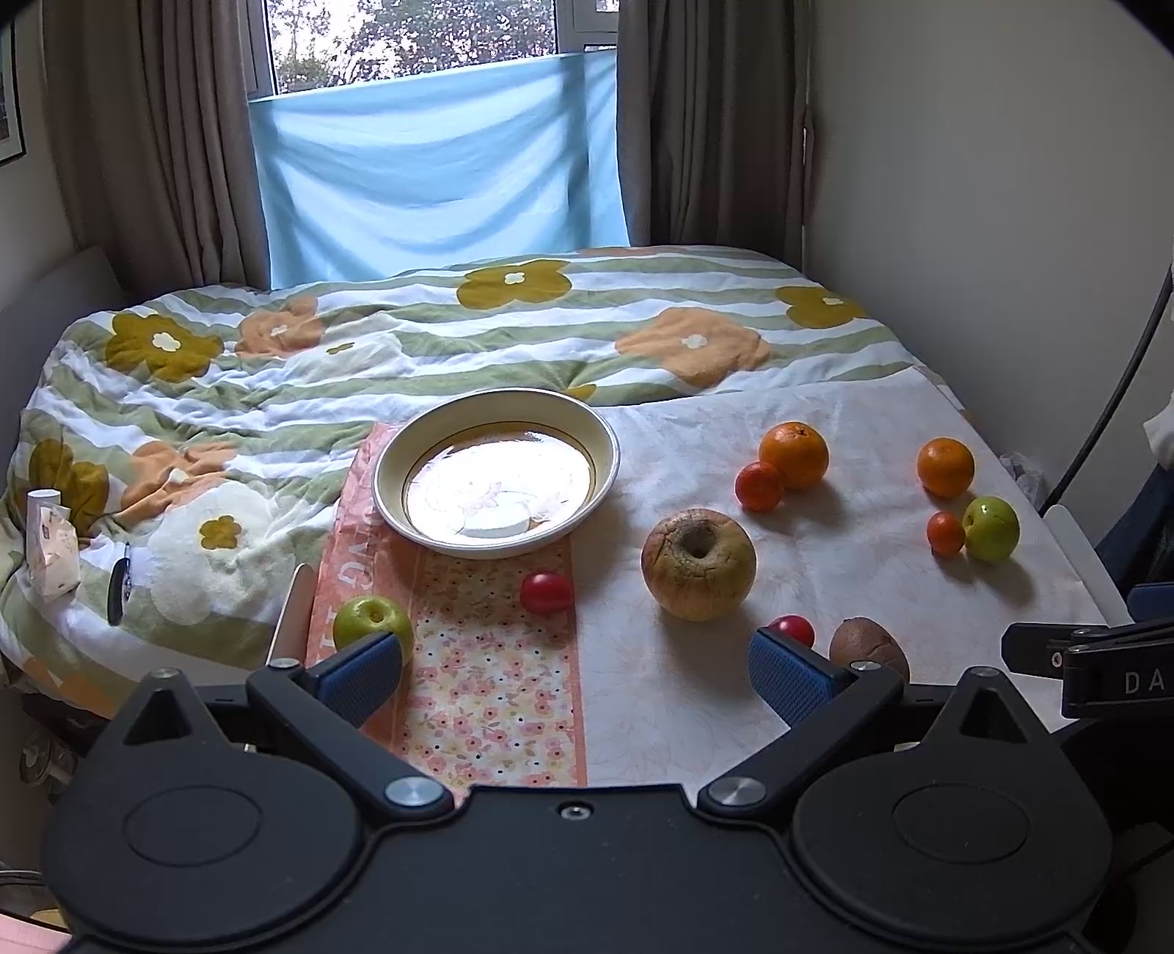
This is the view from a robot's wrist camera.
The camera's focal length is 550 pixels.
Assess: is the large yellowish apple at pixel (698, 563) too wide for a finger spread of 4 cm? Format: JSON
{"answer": true}

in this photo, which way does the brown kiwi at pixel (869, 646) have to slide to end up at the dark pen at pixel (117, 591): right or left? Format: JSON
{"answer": "left"}

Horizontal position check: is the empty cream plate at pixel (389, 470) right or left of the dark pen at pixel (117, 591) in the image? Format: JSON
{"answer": "right"}

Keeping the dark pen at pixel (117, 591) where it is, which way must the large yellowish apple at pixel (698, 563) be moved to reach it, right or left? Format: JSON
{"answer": "left"}

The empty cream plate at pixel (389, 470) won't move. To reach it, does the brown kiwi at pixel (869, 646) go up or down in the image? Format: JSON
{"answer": "up"}

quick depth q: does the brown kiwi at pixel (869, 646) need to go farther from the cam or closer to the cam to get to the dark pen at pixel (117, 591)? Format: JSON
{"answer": "farther"}

